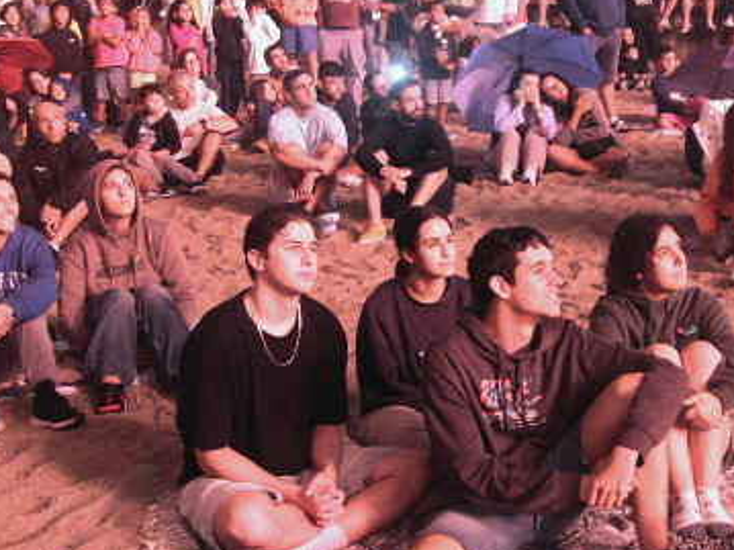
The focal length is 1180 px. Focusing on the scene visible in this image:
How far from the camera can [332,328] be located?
4.36 metres

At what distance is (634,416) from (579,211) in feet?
19.0

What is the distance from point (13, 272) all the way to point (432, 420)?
2867mm

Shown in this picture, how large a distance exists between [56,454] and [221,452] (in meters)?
1.41

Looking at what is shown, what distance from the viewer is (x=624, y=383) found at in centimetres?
360

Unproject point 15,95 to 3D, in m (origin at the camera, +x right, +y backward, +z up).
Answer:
(-3.16, -11.26, 1.64)

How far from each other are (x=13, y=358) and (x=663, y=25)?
39.6 ft

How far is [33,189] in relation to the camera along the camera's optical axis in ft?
25.0

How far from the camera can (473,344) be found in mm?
3760

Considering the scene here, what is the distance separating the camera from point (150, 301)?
5911mm

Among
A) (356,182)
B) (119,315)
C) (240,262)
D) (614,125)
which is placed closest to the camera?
(119,315)

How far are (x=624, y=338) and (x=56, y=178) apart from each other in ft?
14.7

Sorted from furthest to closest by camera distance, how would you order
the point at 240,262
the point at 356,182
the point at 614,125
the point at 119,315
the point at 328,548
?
the point at 614,125, the point at 356,182, the point at 240,262, the point at 119,315, the point at 328,548

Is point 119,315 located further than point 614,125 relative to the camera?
No

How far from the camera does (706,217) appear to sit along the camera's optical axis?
7.83m

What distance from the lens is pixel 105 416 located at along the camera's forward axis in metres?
5.74

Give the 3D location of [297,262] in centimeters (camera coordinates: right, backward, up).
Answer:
(-23, -414, 4)

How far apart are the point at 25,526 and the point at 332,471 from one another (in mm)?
1206

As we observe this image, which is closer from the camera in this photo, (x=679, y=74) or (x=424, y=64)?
(x=679, y=74)

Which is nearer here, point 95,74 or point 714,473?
point 714,473

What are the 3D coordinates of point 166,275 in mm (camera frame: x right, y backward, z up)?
(-977, -6034, 0)

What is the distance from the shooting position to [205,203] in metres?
10.1

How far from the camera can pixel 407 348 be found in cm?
456
